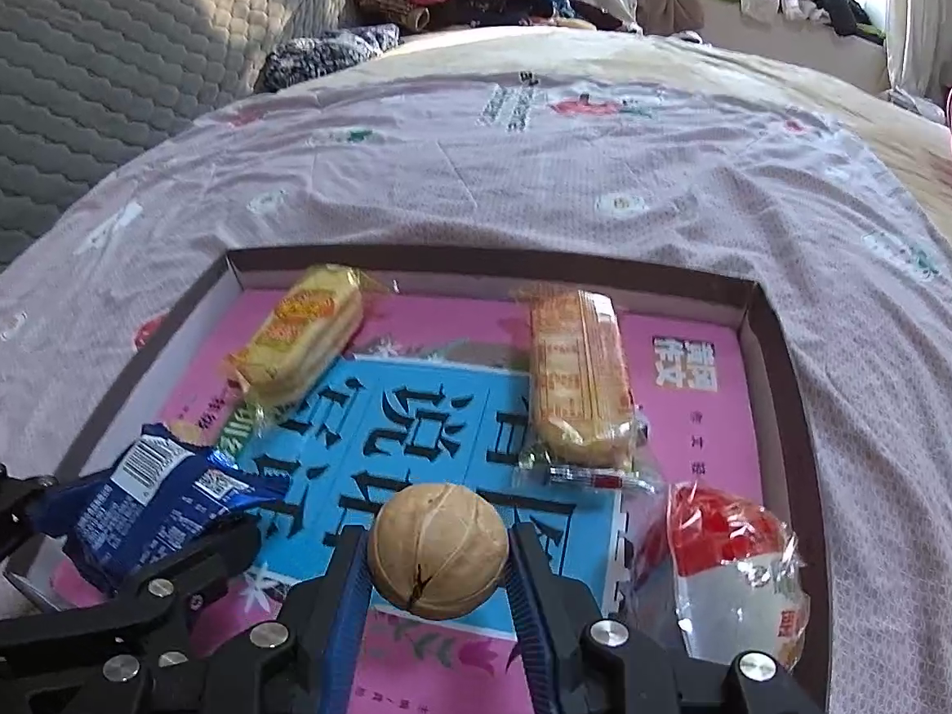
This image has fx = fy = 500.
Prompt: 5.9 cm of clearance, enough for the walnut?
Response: yes

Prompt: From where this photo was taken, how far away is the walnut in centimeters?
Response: 10.3 cm

